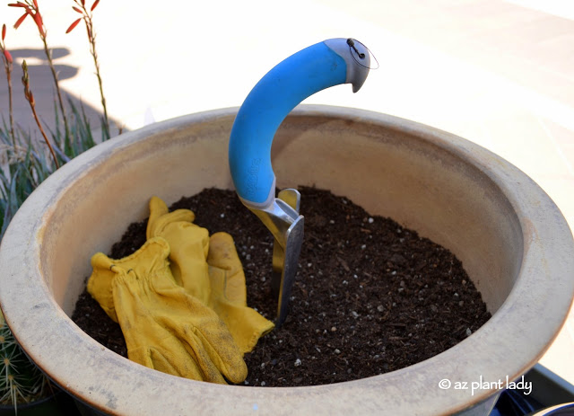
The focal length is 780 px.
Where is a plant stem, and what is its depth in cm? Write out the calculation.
Location: (97, 66)
Edge pixels: (84, 6), (108, 137)
Apparent span = sqrt((108 - 84)^2 + (137 - 6)^2) = 133 px
Real span ≈ 13.9 cm
Distance = focal length * real span / apparent span = 780 * 13.9 / 133 = 81.5 cm
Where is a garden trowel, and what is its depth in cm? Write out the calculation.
Location: (261, 137)
Edge pixels: (277, 326), (312, 46)
Apparent span = sqrt((312 - 277)^2 + (326 - 46)^2) = 282 px
Real span ≈ 22.5 cm
Distance = focal length * real span / apparent span = 780 * 22.5 / 282 = 62.2 cm
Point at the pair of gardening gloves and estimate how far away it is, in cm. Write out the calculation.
Location: (181, 299)
Edge pixels: (140, 249), (244, 378)
Apparent span = sqrt((244 - 140)^2 + (378 - 249)^2) = 166 px
Real span ≈ 14.9 cm
Distance = focal length * real span / apparent span = 780 * 14.9 / 166 = 70.0 cm
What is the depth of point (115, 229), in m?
0.776
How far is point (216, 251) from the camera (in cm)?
78.8
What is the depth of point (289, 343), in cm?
69.6
